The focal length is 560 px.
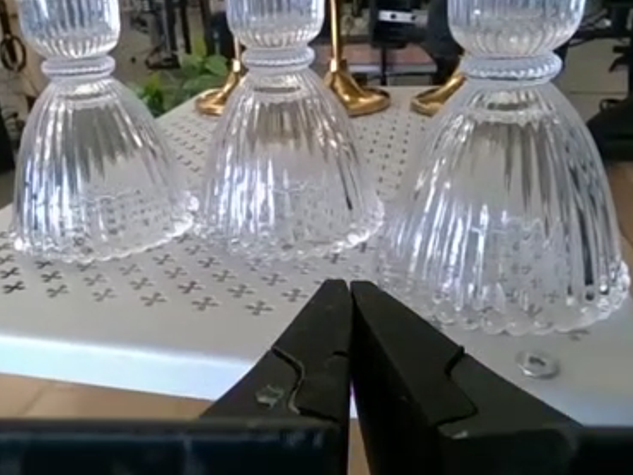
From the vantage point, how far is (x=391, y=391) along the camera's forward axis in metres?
0.075

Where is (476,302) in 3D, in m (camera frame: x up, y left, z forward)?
(-0.016, -0.040, 0.143)

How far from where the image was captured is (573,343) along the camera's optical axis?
0.132 meters

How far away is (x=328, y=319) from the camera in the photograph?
0.087 m

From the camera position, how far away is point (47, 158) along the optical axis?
0.180 meters

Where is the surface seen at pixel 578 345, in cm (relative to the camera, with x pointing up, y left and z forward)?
(-2.5, -6.1, 13.1)

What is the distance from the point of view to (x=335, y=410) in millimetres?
62

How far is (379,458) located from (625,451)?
0.053 m

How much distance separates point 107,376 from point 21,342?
26 mm

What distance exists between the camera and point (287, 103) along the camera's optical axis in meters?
0.173

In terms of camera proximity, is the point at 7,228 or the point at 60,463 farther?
the point at 7,228

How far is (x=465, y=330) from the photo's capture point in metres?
0.139

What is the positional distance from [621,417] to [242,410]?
0.090m

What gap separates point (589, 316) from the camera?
13.9cm

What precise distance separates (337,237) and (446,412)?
0.119 metres

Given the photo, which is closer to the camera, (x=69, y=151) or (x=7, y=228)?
(x=69, y=151)

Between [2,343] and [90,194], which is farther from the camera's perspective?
[90,194]
